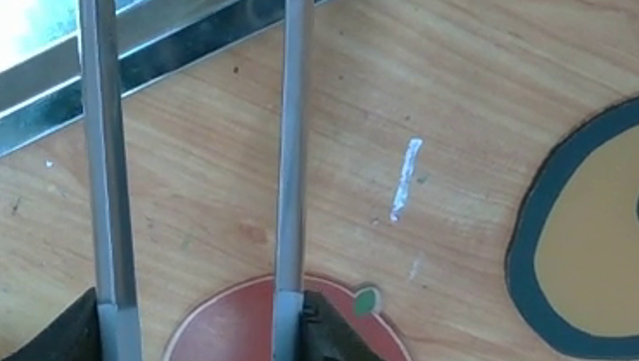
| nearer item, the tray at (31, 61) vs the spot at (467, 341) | The tray at (31, 61). |
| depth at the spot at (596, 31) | 8.4 inches. |
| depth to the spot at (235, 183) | 8.6 inches. |
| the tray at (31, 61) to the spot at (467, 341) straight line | 6.2 inches. |
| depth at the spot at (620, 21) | 8.4 inches. |
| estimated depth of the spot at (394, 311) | 9.3 inches. |
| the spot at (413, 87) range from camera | 8.4 inches. |
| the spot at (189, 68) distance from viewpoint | 8.1 inches. |
